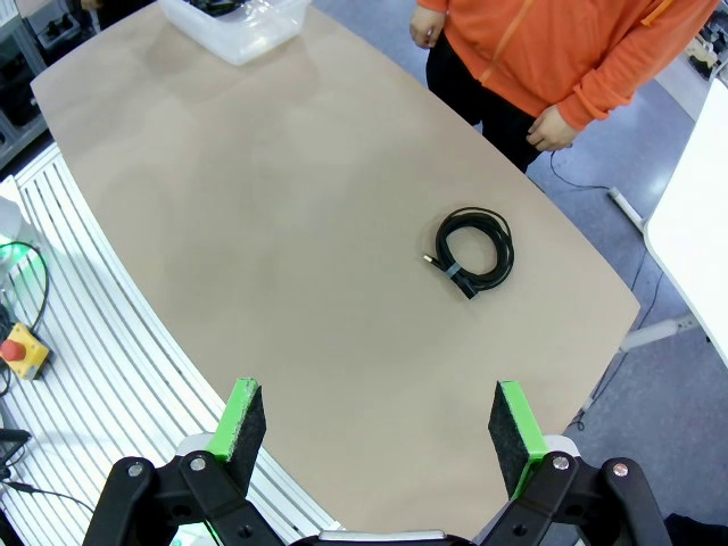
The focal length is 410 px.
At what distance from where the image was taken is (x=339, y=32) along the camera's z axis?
73.4 centimetres

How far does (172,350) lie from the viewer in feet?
2.101

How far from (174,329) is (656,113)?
3.134m

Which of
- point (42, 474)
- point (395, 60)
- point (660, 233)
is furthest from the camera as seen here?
point (395, 60)

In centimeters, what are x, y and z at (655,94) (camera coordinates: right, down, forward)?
(216.1, -138.8, 230.7)

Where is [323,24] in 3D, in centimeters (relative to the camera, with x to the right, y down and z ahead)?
(-8.8, -53.2, 73.9)

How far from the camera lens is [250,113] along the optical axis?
0.641 meters

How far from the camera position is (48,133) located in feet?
4.901

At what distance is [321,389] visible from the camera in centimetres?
51.9

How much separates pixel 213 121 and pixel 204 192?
14.2 cm

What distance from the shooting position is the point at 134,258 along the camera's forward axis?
0.538 metres

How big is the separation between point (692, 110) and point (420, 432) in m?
3.442

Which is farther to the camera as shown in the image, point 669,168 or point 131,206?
point 669,168

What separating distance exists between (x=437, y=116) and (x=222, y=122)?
1.226ft

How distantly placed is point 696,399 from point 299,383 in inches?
83.15

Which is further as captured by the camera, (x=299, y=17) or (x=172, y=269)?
(x=299, y=17)

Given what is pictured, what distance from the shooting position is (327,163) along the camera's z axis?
2.054 ft

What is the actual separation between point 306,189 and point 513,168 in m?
0.360

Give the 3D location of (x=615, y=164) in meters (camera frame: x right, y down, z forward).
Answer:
(1.397, -0.652, 1.950)

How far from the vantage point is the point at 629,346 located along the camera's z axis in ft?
3.333

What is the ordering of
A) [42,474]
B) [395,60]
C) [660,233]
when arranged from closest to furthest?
[42,474], [660,233], [395,60]

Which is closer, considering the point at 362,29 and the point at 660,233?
the point at 660,233

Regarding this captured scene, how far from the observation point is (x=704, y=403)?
1555 millimetres
